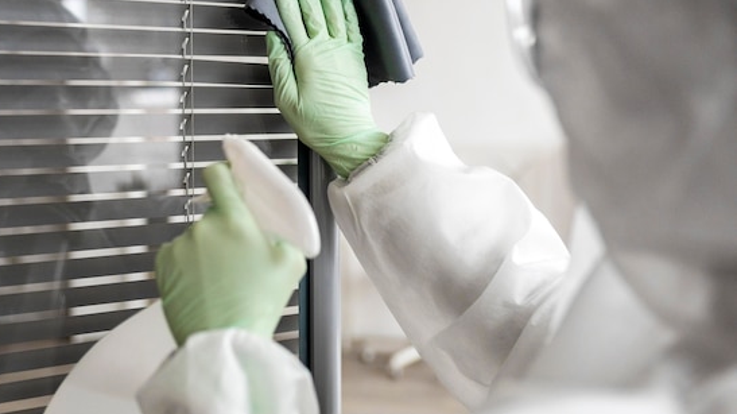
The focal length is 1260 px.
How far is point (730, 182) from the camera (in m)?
0.672
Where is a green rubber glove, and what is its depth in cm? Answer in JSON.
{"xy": [322, 68], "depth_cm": 105.5}
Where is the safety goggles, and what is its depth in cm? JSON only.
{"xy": [523, 24], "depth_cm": 82.1}
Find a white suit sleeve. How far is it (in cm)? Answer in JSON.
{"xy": [450, 254], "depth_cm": 100.1}
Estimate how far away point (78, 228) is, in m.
0.996
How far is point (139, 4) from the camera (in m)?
1.019
